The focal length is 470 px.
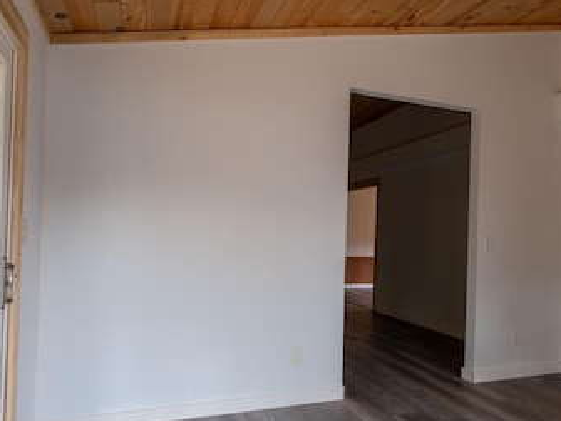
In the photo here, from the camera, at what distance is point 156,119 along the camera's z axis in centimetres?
310

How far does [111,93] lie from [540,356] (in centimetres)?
388

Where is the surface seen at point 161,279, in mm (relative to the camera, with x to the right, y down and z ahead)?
(-721, 437, 3064)

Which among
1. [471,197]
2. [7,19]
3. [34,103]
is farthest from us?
[471,197]

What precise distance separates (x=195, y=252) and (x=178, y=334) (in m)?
0.53

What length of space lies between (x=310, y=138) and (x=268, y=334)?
1.39 meters

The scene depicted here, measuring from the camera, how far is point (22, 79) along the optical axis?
2.38 metres

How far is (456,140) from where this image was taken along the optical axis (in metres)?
5.17

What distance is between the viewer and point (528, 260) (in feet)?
12.5

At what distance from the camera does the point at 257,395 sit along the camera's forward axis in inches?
125

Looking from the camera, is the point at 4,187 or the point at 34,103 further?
the point at 34,103

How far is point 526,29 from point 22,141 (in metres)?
3.81

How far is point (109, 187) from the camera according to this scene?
3.02 metres

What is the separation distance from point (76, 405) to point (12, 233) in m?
1.21

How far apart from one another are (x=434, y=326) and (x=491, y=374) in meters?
2.11

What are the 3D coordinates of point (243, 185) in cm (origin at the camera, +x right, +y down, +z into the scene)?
(-22, -16, 321)

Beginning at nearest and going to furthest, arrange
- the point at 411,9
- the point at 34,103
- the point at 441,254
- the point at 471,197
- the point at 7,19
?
the point at 7,19
the point at 34,103
the point at 411,9
the point at 471,197
the point at 441,254

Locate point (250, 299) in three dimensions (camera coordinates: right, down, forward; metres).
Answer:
(-0.18, 0.60, 3.20)

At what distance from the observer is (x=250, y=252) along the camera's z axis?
3.21m

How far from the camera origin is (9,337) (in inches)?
91.4

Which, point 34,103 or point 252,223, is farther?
point 252,223

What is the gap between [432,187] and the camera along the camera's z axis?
19.9 ft

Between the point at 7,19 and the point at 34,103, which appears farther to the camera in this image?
the point at 34,103
